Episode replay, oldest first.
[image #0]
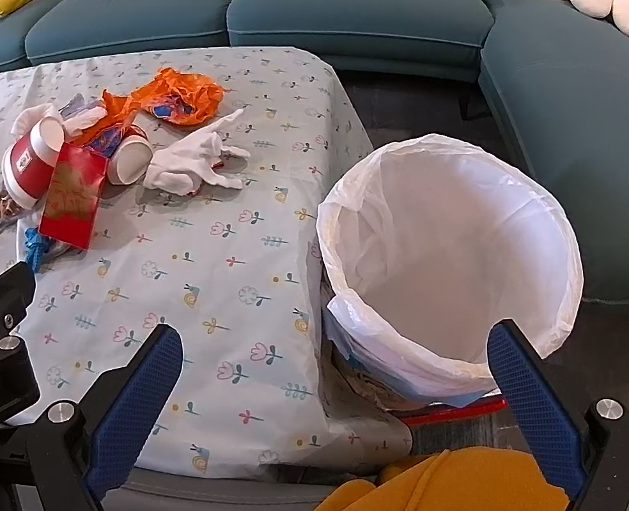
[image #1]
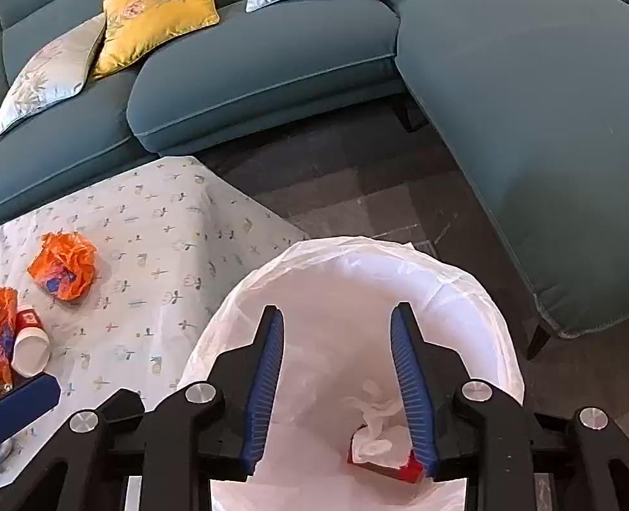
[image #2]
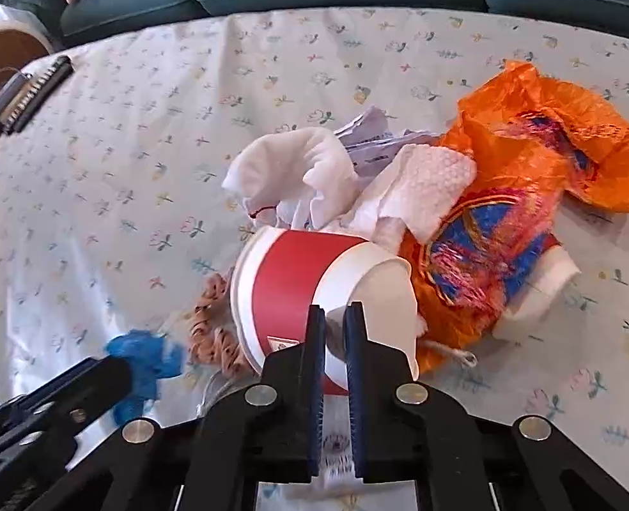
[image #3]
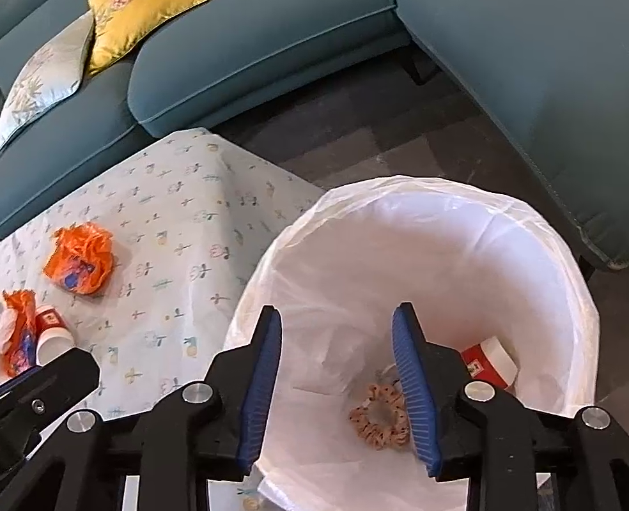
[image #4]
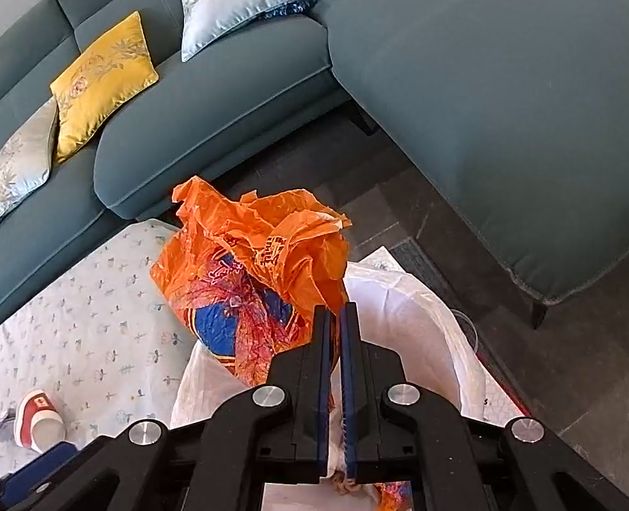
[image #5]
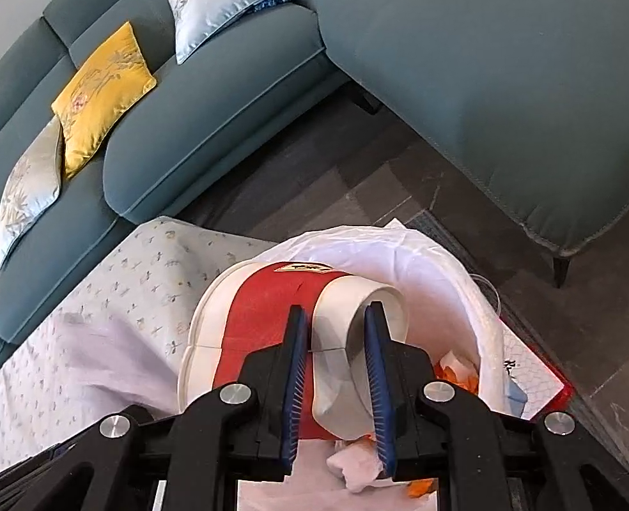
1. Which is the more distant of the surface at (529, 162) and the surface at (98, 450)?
Farther: the surface at (529, 162)
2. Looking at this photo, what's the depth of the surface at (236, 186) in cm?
It's roughly 126.4cm from the lens.
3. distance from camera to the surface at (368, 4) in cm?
67.0cm.
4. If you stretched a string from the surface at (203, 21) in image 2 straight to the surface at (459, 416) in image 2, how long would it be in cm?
They're about 55.7cm apart.
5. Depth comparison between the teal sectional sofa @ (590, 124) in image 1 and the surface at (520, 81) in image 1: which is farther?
I think the surface at (520, 81) in image 1.
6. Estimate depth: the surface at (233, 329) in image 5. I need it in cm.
15.6cm or so.
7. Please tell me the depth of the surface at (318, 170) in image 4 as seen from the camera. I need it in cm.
About 114.1cm from the camera.
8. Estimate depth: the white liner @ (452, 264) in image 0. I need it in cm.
50.1cm from the camera.
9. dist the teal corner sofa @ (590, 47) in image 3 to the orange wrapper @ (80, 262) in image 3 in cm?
Around 73.0cm.
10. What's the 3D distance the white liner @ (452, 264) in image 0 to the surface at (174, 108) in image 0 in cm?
Looks like 41.8cm.
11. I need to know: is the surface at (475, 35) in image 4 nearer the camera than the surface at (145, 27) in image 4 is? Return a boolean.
true
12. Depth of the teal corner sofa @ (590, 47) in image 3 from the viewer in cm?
The camera is 38.9cm from the teal corner sofa @ (590, 47) in image 3.
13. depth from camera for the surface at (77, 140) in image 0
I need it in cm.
Estimated at 37.3cm.
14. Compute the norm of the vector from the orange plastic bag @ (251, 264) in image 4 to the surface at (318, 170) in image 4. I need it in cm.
Close to 100.4cm.
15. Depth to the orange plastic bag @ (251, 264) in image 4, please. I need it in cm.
Approximately 17.0cm.
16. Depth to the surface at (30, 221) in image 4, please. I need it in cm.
Around 93.7cm.
